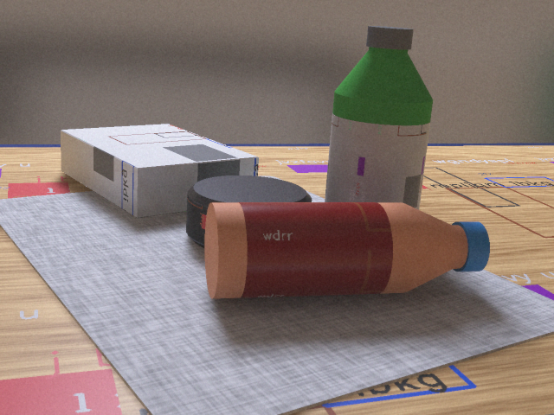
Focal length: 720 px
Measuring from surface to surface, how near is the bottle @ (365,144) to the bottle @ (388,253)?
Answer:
3.6 cm
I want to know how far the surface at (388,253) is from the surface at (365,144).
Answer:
10.2 cm
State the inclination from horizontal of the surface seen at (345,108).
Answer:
90 deg
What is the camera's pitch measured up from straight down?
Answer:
74 deg
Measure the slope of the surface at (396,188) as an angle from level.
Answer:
90 deg
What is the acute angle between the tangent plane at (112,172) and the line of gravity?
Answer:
0 deg
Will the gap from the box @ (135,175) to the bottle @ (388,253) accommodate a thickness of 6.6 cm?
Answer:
yes
